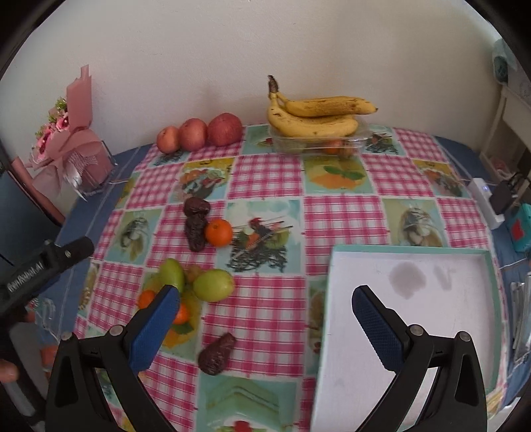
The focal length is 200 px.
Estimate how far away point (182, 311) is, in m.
0.217
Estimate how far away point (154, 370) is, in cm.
19.3
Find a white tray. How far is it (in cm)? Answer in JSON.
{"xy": [408, 250], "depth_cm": 21.4}
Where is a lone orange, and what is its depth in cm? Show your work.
Pixel: (218, 231)
Opposite edges: (219, 218), (219, 247)
Size in the image = 247 − 218 = 29 px
Actual size ≈ 3.9 cm
Distance = focal length × actual size / size in the image = 200 × 3.9 / 29 = 26.9 cm
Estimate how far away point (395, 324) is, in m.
0.065
